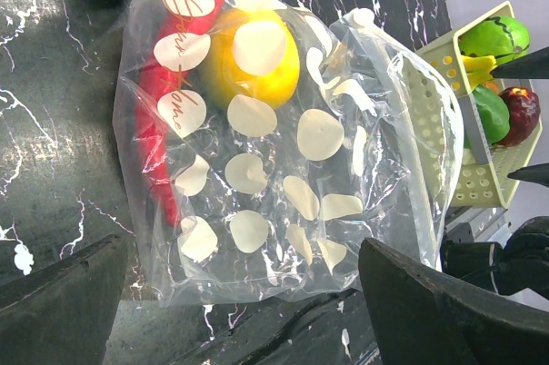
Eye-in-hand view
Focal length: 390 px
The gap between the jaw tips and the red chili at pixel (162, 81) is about 105 mm.
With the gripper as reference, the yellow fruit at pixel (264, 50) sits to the right.
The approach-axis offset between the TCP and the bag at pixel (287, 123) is 95 mm.
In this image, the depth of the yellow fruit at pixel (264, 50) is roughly 204 mm.
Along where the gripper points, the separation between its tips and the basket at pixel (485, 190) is 212 mm.
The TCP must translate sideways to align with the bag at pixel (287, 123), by 25 mm right.
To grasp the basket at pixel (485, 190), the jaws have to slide right.
